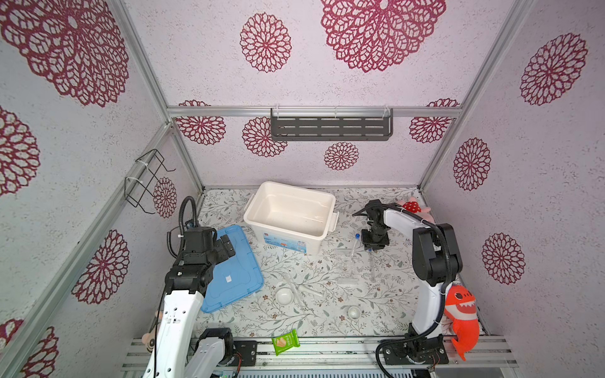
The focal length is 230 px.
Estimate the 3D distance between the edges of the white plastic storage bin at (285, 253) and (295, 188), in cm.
28.0
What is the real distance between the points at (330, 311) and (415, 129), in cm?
84.8
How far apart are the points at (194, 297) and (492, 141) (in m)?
1.05
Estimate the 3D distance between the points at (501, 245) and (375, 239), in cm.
41.1
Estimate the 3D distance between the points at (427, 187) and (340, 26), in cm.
88.0
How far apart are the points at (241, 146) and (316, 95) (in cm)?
41.1
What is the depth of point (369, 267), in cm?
95.0
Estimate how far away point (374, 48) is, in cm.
79.6
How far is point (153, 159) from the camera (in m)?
0.85
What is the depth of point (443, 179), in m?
1.12
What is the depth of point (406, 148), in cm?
111.7
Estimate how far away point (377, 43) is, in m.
0.79
